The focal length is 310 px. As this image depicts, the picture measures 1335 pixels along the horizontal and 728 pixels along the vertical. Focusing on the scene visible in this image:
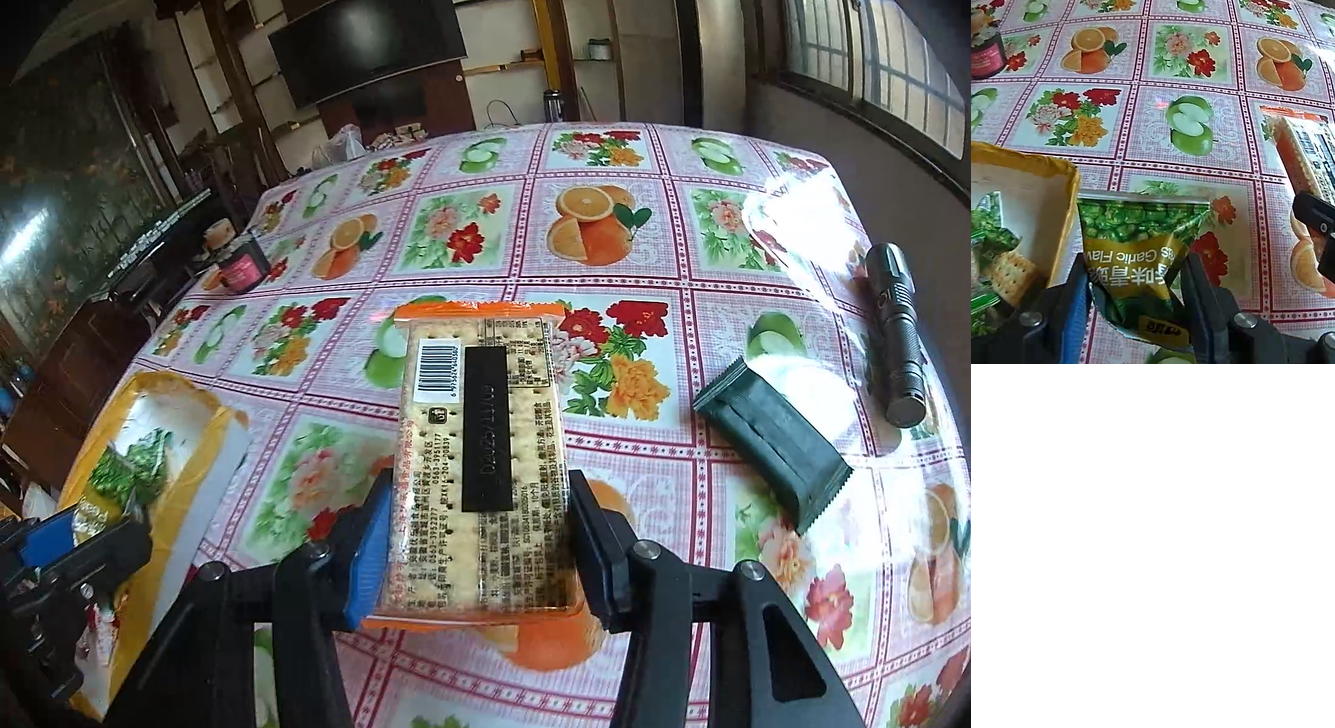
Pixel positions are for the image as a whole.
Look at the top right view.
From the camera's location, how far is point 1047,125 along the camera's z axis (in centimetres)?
29.0

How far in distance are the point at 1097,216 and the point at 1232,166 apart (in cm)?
18.1

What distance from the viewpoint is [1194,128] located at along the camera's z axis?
0.956 feet

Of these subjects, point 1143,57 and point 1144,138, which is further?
point 1143,57

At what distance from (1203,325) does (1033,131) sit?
26.2 centimetres

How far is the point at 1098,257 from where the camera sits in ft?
0.34

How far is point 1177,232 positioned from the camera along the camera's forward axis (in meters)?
0.11

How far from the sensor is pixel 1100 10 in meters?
0.39

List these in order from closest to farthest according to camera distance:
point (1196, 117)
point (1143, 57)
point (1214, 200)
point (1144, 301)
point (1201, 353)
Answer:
point (1201, 353) → point (1144, 301) → point (1214, 200) → point (1196, 117) → point (1143, 57)

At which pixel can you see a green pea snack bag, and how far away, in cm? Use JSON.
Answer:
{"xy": [1139, 251], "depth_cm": 10.6}

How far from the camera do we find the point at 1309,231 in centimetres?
17.4

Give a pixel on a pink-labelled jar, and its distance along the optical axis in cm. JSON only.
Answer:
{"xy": [982, 54], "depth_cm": 31.3}

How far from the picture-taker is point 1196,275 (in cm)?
9.8

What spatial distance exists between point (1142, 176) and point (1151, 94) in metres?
0.11

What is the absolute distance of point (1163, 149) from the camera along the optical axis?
0.27 meters

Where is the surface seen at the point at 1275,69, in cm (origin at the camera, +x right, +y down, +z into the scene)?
(15.4, -13.9, 34.3)

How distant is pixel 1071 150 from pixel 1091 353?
17.4 centimetres

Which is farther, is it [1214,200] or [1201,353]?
[1214,200]

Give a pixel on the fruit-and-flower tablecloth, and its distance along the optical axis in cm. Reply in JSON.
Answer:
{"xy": [1189, 67], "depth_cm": 35.0}

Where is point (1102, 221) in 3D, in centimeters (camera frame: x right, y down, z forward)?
(-1.9, 1.5, 11.2)
